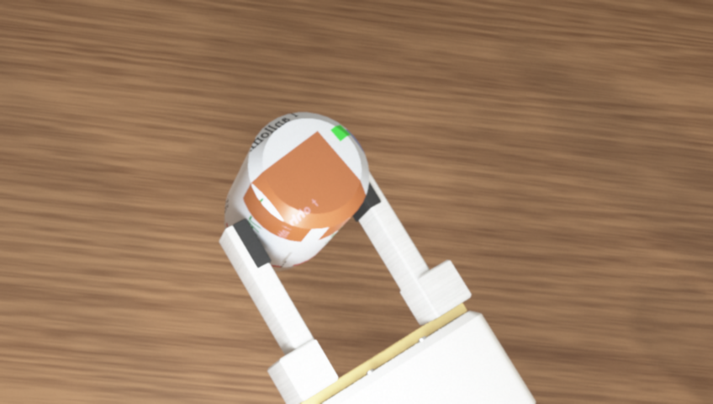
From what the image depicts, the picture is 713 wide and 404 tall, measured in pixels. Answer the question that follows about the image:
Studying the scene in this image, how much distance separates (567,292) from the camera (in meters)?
0.729

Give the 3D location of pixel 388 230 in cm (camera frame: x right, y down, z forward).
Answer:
(1.7, 1.5, 49.1)

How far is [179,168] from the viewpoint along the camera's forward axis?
72.5cm

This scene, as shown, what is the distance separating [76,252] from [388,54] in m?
0.312

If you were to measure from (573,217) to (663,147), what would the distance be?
115 millimetres

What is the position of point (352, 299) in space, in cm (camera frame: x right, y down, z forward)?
(-0.3, 7.5, 70.1)

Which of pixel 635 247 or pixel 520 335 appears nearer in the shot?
pixel 520 335

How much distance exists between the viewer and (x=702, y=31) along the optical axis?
856mm

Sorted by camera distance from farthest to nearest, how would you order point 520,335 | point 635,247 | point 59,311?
point 635,247 → point 520,335 → point 59,311

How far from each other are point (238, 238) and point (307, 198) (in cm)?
4.8

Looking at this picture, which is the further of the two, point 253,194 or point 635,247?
point 635,247

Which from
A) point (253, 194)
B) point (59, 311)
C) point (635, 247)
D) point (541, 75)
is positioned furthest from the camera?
point (541, 75)

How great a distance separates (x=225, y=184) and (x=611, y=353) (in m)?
0.333

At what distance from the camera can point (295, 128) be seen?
453 millimetres

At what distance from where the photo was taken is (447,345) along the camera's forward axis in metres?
0.472

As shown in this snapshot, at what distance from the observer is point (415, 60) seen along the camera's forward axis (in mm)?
798

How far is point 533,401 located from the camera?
477mm

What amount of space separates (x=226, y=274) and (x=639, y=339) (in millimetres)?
330

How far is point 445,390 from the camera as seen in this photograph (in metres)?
0.463

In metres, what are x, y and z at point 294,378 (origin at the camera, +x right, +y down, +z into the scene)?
(-0.030, 0.087, 0.446)

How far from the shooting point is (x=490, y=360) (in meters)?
0.476

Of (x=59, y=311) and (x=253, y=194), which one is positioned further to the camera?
(x=59, y=311)

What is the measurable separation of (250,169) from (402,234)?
0.097 meters
